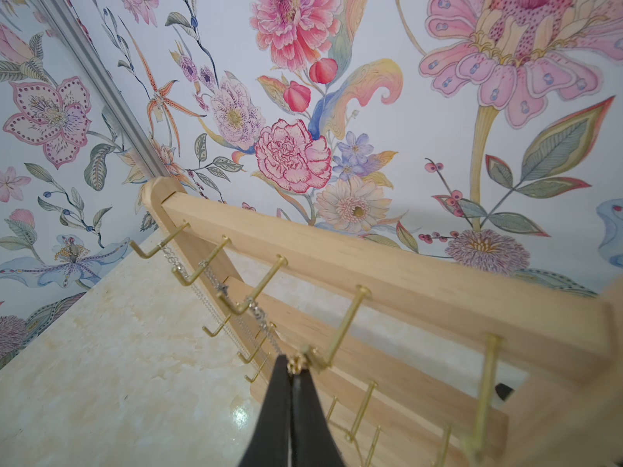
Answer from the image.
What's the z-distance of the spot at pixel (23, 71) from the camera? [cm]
around 43.8 centimetres
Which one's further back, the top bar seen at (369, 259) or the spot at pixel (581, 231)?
the spot at pixel (581, 231)
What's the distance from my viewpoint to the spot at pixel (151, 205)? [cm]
around 16.0 centimetres
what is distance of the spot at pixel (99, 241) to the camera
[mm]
around 603 millimetres
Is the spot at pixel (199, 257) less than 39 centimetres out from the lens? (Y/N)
Y
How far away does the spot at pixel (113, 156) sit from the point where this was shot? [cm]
around 59.2 centimetres
